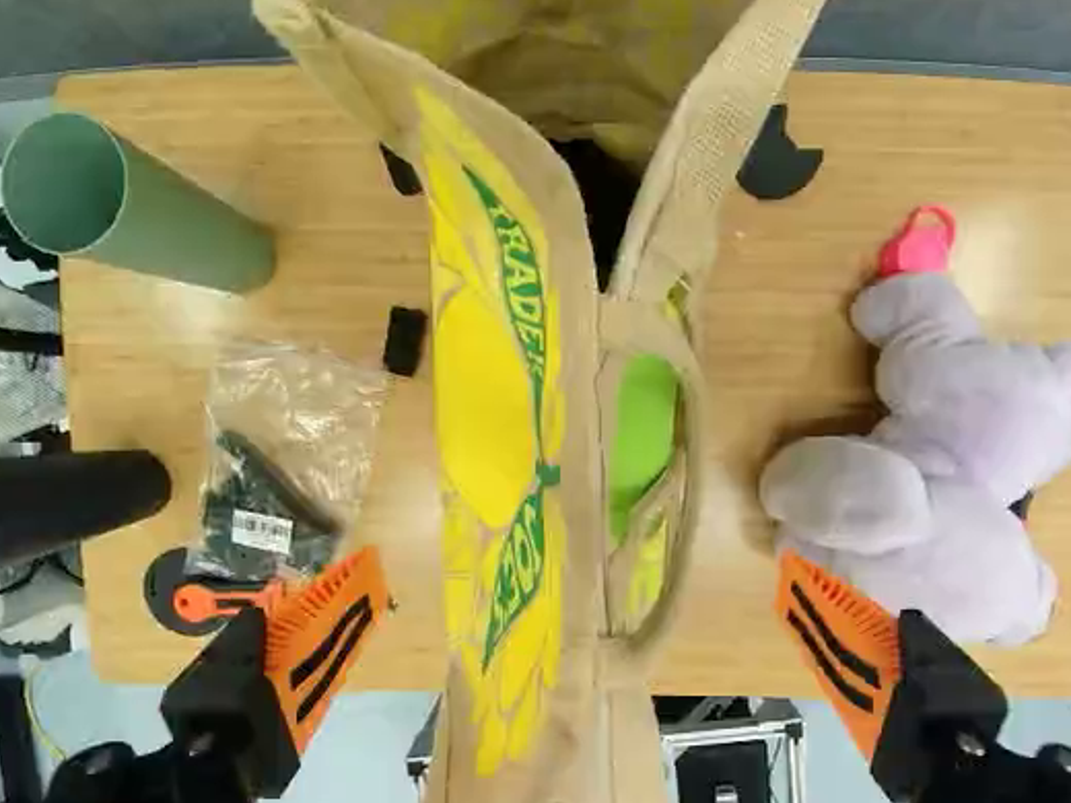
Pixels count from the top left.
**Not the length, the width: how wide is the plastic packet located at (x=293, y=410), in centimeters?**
15.2 centimeters

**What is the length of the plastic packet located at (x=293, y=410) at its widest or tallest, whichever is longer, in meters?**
0.228 meters

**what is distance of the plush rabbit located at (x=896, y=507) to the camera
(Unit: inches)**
12.7 inches

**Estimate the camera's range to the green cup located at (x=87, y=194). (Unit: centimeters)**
34.3 centimeters

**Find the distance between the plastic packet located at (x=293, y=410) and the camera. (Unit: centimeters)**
47.0 centimeters

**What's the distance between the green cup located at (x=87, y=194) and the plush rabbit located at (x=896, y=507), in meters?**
0.607 meters

